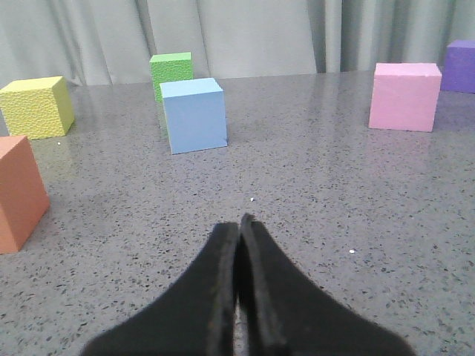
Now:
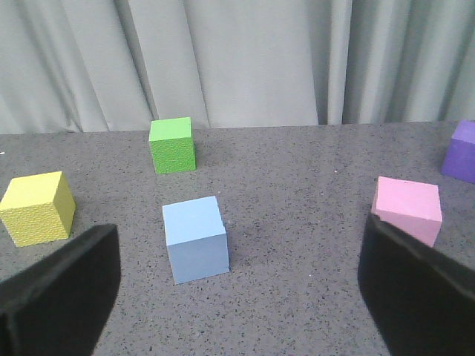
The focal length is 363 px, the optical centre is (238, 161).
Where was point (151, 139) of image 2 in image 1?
[151, 63]
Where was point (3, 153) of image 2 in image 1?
hidden
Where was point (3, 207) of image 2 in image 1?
[2, 91]
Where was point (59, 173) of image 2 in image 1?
[60, 77]
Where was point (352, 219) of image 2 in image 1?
[353, 115]
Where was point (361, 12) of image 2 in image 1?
out of view
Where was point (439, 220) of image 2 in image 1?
[439, 75]
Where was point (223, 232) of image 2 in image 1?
[221, 90]
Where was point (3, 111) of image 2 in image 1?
[11, 65]
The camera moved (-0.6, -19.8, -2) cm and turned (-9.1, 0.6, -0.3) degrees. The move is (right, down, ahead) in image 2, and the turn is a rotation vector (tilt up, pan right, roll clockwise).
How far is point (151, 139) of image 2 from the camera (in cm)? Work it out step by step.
Same point in image 1: (151, 63)
Lens distortion: small
With the camera's turn undone = (151, 63) rotated by (9.1, -0.6, 0.3) degrees = (142, -3)
Parallax in y = -3 − 139 = -142 px
Pixels from centre = -3 − 161 = -164 px
Depth = (focal length × move down − pixels from centre × move ahead) / parallax = (363 × (-19.8) − (-164) × (-2)) / (-142) = (-7187.4 − 328) / (-142) = -7515.4 / (-142) = 52.9 cm
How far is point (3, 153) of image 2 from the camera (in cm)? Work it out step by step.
Same point in image 1: hidden, so can't triangulate
Depth by eye ≈ 62.8 cm
